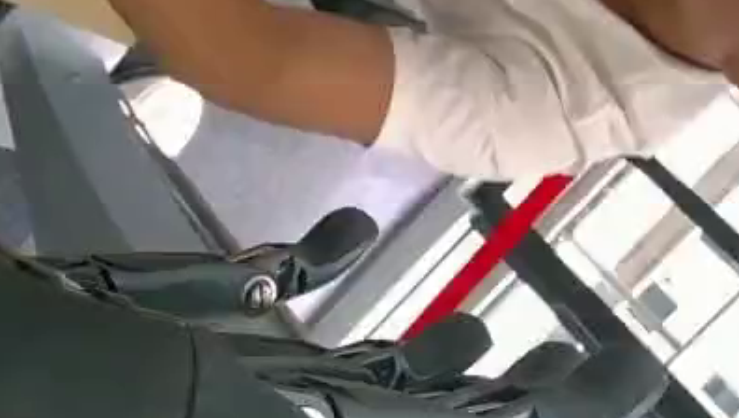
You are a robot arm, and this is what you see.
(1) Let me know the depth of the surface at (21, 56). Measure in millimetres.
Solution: About 1421 millimetres
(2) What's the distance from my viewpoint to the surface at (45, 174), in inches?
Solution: About 53.5 inches
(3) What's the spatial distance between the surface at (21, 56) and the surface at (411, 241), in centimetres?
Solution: About 209.1 centimetres
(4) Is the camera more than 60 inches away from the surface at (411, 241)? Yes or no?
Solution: Yes
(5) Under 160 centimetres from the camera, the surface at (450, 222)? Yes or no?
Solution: No
